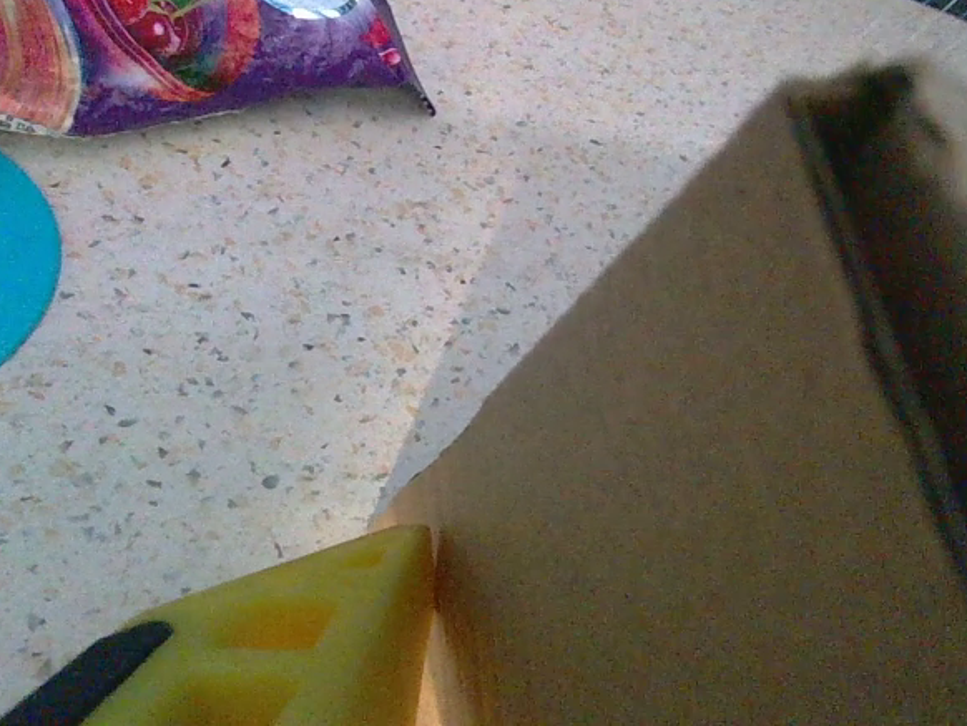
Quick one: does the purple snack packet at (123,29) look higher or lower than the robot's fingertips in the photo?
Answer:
higher
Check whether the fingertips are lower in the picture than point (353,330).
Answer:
yes
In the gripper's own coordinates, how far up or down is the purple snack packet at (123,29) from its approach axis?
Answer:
up 6.7 centimeters
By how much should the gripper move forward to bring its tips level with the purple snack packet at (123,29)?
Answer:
about 10.0 centimeters
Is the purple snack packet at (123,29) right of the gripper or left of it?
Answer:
left
